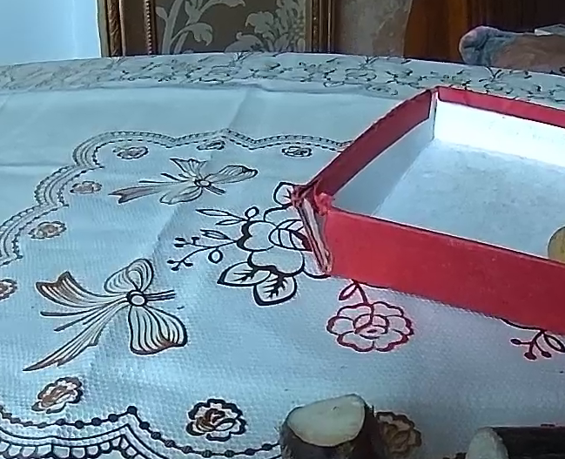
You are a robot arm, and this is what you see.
Question: Depth reading at pixel (246,305), in mm?
Answer: 245

Question: Estimate the distance that separates pixel (246,305) and pixel (257,352). (in mm)
Answer: 29

Question: How far is it from pixel (273,244) over to pixel (239,327), in mm?
Answer: 63

Question: I'd like the distance from the camera to pixel (552,29). (in mm)
Answer: 1311

Question: Can you tell me whether pixel (443,50) or pixel (339,249) is closer to the camera?
Answer: pixel (339,249)

Question: Which object, pixel (239,327) or pixel (273,244), has more distance to the camera?
Answer: pixel (273,244)

